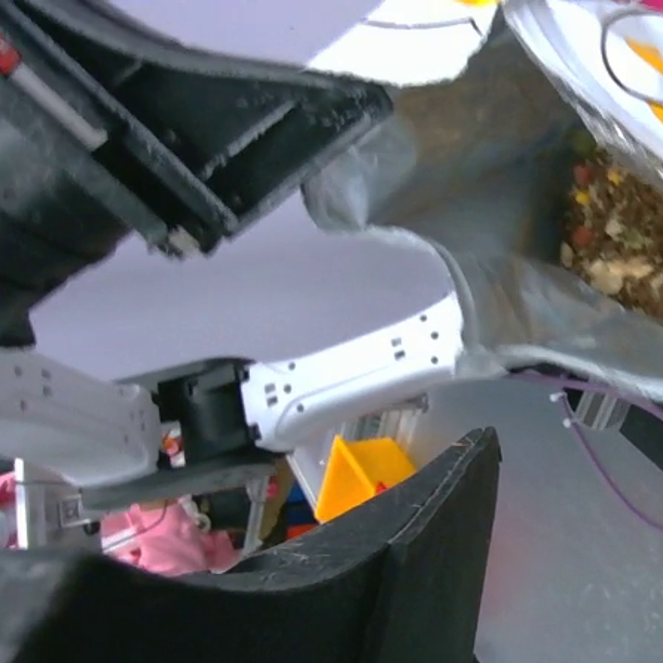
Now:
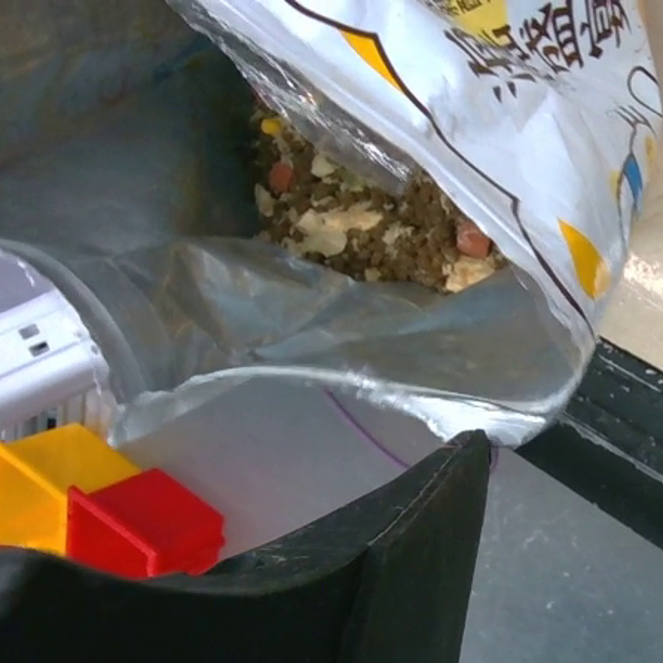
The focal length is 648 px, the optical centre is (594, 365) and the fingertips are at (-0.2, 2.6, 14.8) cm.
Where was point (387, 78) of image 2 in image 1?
out of view
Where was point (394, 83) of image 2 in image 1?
out of view
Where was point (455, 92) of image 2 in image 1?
out of view
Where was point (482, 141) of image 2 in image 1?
out of view
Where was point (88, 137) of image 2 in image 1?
[469, 196]
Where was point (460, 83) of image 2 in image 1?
out of view
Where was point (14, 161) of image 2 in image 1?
[428, 207]
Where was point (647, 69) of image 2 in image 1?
out of view
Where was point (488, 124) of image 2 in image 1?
out of view
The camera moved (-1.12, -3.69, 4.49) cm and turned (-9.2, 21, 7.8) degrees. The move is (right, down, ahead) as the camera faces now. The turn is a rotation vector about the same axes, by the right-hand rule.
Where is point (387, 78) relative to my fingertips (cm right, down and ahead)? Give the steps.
In image 1: out of view, so can't triangulate
Depth by eye ≈ 13.4 cm
Right of the camera = (x − centre x) × depth / focal length = (387 − 594) × 13.4 / 648 = -4.3 cm
Down from the camera = (y − centre y) × depth / focal length = (78 − 365) × 13.4 / 648 = -5.9 cm
Offset = (right, down, depth) − fingertips = (-4.3, -5.9, 13.4) − (-0.2, 2.6, 14.8) = (-4.1, -8.5, -1.4) cm
If I closed now, would that point be between the fingertips? no
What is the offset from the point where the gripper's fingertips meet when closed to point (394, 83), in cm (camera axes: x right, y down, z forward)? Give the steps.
In image 1: out of view, so can't triangulate
Depth by eye ≈ 13.4 cm
Right of the camera = (x − centre x) × depth / focal length = (394 − 594) × 13.4 / 648 = -4.1 cm
Down from the camera = (y − centre y) × depth / focal length = (83 − 365) × 13.4 / 648 = -5.8 cm
Offset = (right, down, depth) − fingertips = (-4.1, -5.8, 13.4) − (-0.2, 2.6, 14.8) = (-3.9, -8.4, -1.4) cm
If I closed now, would that point be between the fingertips? no
